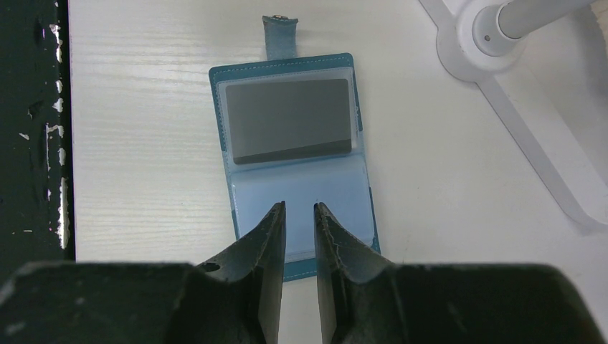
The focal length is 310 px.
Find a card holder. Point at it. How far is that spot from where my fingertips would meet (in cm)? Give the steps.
Where the fingertips would meet: pixel (299, 208), depth ≈ 15.0 cm
Card holder: pixel (290, 127), depth ≈ 21.6 cm
Ahead = object depth − fingertip depth = 21.6 − 15.0 = 6.6 cm
Right of the fingertips ≈ -0.7 cm
Down from the fingertips ≈ -4.9 cm
Total distance = √(ahead² + right² + down²) = √(6.6² + (-0.7)² + (-4.9)²) = 8.2 cm
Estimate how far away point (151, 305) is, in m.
0.03
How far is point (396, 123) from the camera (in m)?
0.24
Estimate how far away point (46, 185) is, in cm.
20.3
